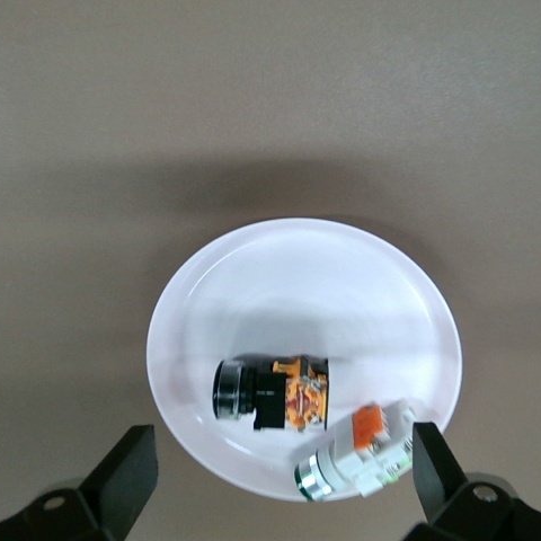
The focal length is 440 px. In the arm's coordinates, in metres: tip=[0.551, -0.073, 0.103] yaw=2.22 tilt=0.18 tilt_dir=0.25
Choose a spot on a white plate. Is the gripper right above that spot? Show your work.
White plate: at (291, 286)
Spot straight below the gripper: (304, 321)
Offset right in the picture ≈ -0.007 m
Offset up in the picture ≈ 0.023 m
Picture right, in the arm's axes = (cos(yaw), sin(yaw)) = (cos(2.22), sin(2.22)) = (-0.605, 0.797)
Picture up, in the arm's axes = (-sin(yaw), cos(yaw)) = (-0.797, -0.605)
Move = offset right × picture right + offset up × picture up = -0.007 × (-0.605, 0.797) + 0.023 × (-0.797, -0.605) = (-0.014, -0.019) m
New position = tip + move = (0.551, -0.073) + (-0.014, -0.019) = (0.537, -0.092) m
Length of the move = √((-0.014)² + (-0.019)²) = 0.024 m
Lined up (within 0.02 m)? 0.024 ≥ 0.02, so no
